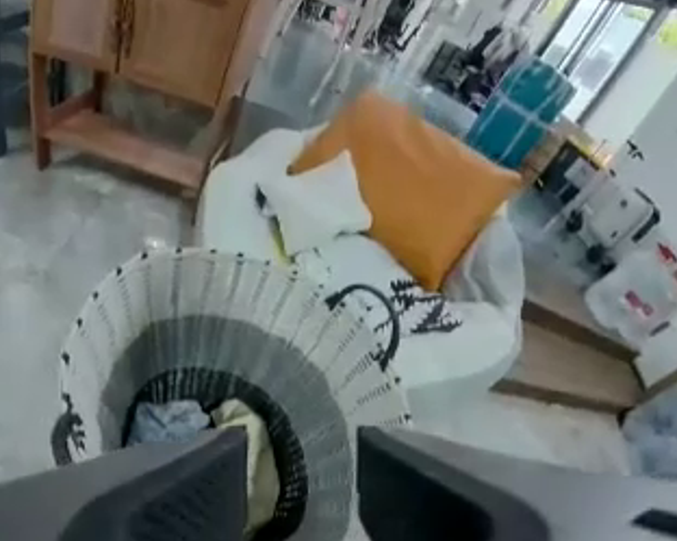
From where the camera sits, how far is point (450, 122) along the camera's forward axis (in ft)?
9.774

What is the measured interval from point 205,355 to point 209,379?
0.063 meters

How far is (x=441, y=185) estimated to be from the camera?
0.817 metres

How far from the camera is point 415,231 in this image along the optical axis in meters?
0.821

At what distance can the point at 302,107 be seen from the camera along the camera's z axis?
126.3 centimetres

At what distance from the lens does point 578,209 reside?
90.83 inches

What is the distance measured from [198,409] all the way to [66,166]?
0.962 metres

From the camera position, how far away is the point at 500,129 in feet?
8.816

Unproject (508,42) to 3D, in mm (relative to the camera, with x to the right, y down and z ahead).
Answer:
(2645, -3407, 4135)

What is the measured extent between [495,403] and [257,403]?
3.016 ft

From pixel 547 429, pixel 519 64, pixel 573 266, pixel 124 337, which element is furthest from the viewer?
pixel 519 64

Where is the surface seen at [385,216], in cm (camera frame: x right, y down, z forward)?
(12.1, -13.9, 83.5)

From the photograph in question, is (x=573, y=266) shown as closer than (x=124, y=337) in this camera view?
No

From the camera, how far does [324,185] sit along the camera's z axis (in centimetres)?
78.5

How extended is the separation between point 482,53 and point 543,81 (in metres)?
2.973

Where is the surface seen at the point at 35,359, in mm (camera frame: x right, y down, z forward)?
(-663, 203, 538)

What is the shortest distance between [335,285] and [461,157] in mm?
477

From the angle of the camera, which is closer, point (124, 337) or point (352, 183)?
point (124, 337)

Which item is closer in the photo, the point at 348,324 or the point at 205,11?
the point at 348,324

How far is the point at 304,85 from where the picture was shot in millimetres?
1527

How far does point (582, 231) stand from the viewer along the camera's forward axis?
2.261m

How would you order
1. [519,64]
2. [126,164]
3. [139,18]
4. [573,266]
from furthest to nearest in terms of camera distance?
[519,64] > [573,266] > [126,164] > [139,18]

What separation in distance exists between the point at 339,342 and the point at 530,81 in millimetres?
3015
